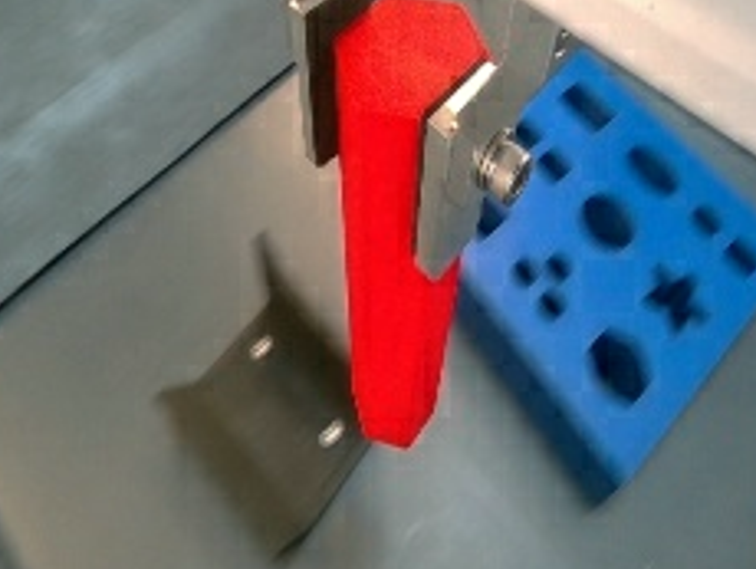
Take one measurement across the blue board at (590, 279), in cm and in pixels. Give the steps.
Real size ≈ 22.9 cm
Edges: (502, 373), (700, 162)
Apparent size = sqrt((700 - 502)^2 + (373 - 162)^2) = 289 px
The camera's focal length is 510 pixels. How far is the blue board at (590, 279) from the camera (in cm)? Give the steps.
Distance from the camera = focal length * real size / apparent size = 510 * 22.9 / 289 = 40.4 cm
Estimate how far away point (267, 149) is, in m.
0.49
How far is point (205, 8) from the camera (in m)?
0.49
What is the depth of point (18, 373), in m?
0.39
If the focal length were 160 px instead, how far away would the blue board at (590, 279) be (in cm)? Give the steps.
Distance from the camera = focal length * real size / apparent size = 160 * 22.9 / 289 = 12.7 cm
